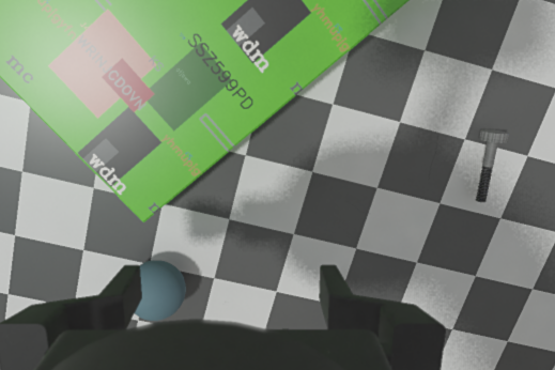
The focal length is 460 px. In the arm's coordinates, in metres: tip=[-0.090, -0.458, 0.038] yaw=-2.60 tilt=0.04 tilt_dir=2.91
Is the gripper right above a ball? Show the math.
Ball: at (160, 290)
Going straight down, the gripper lands at: (234, 219)
Gap right in the image: about -0.033 m
Gap up in the image: about -0.024 m
Image right, in the arm's axes = (cos(yaw), sin(yaw)) = (cos(-2.60), sin(-2.60)) = (-0.857, -0.516)
Image up, in the arm's axes = (-sin(yaw), cos(yaw)) = (0.516, -0.857)
Move = gap right * image right + gap up * image up = -0.033 * (-0.857, -0.516) + (-0.024) * (0.516, -0.857) = (0.016, 0.038) m
Goal = tip + move = (-0.090, -0.458) + (0.016, 0.038) = (-0.074, -0.420) m
Length of the move = sqrt(0.016^2 + 0.038^2) = 0.041 m
Lined up (within 0.02 m)? 0.041 >= 0.02, so no
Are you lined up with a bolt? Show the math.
Bolt: at (489, 159)
Going straight down, the gripper lands at: (234, 219)
Gap right in the image: about 0.120 m
Gap up in the image: about 0.031 m
Image right, in the arm's axes = (cos(yaw), sin(yaw)) = (cos(-2.60), sin(-2.60)) = (-0.857, -0.516)
Image up, in the arm's axes = (-sin(yaw), cos(yaw)) = (0.516, -0.857)
Move = gap right * image right + gap up * image up = 0.120 * (-0.857, -0.516) + 0.031 * (0.516, -0.857) = (-0.087, -0.088) m
Goal = tip + move = (-0.090, -0.458) + (-0.087, -0.088) = (-0.177, -0.546) m
Length of the move = sqrt((-0.087)^2 + (-0.088)^2) = 0.124 m
Lined up (within 0.02 m)? 0.124 >= 0.02, so no
